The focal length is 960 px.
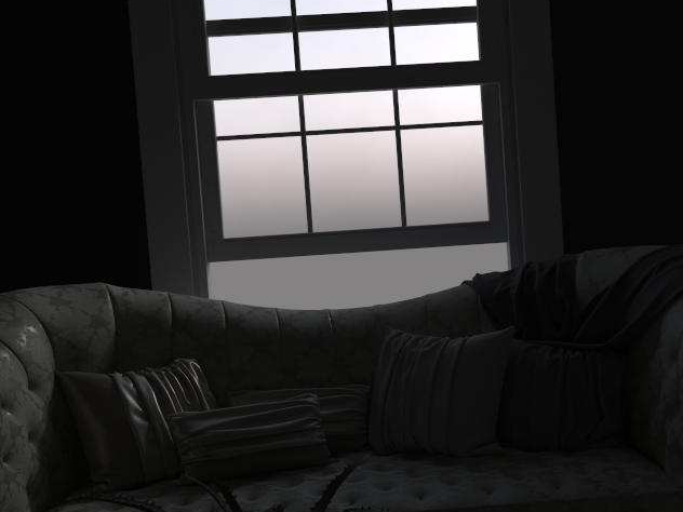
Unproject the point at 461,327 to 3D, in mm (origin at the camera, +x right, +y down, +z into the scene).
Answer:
(471, 281, 3714)

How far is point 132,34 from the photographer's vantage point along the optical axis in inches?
169

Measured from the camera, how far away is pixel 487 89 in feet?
14.2

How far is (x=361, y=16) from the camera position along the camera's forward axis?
4.33 m

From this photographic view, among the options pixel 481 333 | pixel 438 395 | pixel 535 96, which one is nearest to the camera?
pixel 438 395

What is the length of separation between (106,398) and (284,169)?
147 centimetres

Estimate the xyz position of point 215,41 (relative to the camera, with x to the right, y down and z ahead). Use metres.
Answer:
(-0.55, -0.95, 4.35)

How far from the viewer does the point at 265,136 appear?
4.40 m

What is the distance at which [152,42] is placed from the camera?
14.1 ft

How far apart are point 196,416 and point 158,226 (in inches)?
49.3

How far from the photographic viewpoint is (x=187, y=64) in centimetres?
433

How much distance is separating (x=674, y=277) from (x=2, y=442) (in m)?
2.22

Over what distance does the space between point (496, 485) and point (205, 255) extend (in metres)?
1.93

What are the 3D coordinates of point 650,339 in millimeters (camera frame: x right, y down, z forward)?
(1063, 288, 3221)

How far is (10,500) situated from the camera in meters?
2.92

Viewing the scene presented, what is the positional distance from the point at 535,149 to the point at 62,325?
213cm

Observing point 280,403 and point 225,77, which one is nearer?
point 280,403

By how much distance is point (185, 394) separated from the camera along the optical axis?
350 centimetres

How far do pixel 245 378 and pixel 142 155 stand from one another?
1198mm

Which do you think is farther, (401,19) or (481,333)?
(401,19)

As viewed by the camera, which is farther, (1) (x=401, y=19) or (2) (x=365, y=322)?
(1) (x=401, y=19)

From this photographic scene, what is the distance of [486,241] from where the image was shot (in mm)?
4347

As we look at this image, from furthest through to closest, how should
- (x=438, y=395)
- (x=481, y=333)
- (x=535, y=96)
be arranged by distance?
(x=535, y=96)
(x=481, y=333)
(x=438, y=395)
